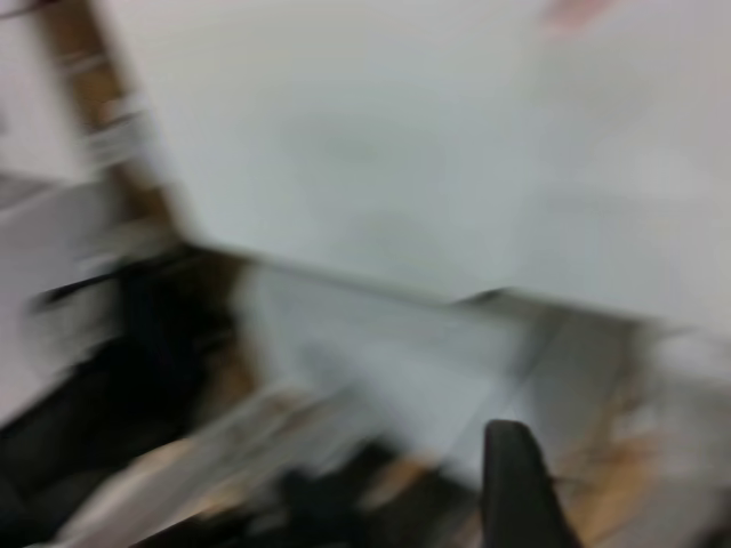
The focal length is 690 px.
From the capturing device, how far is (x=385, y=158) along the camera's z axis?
53.8 cm

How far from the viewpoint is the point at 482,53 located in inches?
16.84

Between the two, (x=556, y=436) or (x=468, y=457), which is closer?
(x=556, y=436)

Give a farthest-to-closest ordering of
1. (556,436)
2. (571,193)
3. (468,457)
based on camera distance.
(468,457) → (556,436) → (571,193)

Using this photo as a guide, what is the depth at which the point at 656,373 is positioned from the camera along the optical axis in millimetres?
492

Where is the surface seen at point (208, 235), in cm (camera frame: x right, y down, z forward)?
(-17.5, -5.1, 80.5)

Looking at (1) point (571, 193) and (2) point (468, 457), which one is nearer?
(1) point (571, 193)

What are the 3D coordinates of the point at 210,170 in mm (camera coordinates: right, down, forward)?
(-155, -114, 727)

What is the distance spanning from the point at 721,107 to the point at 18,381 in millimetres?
2460

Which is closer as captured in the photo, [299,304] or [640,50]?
[640,50]

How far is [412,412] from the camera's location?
0.759 metres

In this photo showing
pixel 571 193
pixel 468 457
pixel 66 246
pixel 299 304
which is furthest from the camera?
pixel 66 246

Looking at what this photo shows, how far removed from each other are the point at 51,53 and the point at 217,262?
0.684 meters

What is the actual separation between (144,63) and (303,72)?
0.237 metres

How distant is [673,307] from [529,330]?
0.156 metres

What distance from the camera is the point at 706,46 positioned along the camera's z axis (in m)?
0.338

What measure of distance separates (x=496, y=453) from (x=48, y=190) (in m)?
2.582

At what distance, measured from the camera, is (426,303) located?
0.632 meters

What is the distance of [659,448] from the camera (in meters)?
0.532

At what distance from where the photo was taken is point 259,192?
68.4 cm

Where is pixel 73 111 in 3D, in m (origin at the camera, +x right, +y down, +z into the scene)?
(-0.474, -0.281, 1.164)

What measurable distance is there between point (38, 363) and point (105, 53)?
61.95 inches

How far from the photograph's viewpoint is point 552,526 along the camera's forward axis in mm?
87
